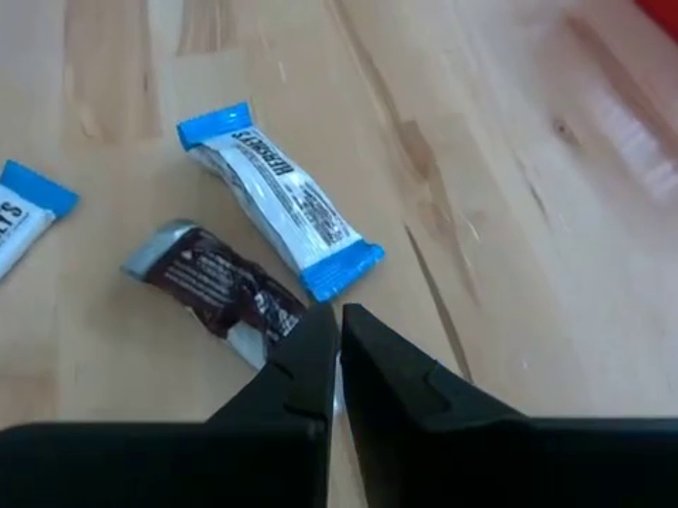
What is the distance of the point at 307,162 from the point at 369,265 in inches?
2.19

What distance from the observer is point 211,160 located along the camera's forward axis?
0.17 meters

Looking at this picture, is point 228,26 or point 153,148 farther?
point 228,26

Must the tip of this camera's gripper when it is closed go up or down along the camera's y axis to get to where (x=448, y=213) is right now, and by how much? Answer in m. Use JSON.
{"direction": "up", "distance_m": 0.033}

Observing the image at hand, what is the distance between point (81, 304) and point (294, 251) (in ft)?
0.26

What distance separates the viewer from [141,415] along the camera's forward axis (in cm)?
14.1

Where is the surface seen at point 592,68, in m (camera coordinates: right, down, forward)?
(0.121, -0.089, 0.229)

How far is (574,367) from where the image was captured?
0.16 m

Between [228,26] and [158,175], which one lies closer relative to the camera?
[158,175]

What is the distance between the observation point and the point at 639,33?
24.2 cm

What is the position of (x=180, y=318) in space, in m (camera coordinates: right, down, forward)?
(-0.055, 0.022, 0.157)

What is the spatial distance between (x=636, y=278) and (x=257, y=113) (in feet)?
0.54

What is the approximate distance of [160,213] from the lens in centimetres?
17.6

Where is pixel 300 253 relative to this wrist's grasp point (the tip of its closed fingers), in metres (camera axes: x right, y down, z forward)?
(-0.015, -0.018, 0.048)

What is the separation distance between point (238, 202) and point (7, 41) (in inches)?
6.15

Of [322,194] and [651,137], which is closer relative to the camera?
[322,194]

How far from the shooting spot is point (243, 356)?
0.15 metres

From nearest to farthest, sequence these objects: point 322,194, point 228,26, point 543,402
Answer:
1. point 543,402
2. point 322,194
3. point 228,26

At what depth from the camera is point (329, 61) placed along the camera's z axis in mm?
221

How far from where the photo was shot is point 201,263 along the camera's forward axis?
0.15 meters

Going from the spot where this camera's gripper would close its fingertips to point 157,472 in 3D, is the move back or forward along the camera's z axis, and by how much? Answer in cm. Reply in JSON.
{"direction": "back", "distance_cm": 7.6}

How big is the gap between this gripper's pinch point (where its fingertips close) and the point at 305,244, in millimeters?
56

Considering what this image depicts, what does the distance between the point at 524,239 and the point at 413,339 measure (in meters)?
0.06

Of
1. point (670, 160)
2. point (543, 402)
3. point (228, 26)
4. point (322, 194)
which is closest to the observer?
point (543, 402)

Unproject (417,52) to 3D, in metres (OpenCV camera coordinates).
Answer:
(0.038, -0.098, 0.227)

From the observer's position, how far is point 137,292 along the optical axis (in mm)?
160

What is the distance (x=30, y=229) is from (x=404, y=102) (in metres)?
0.16
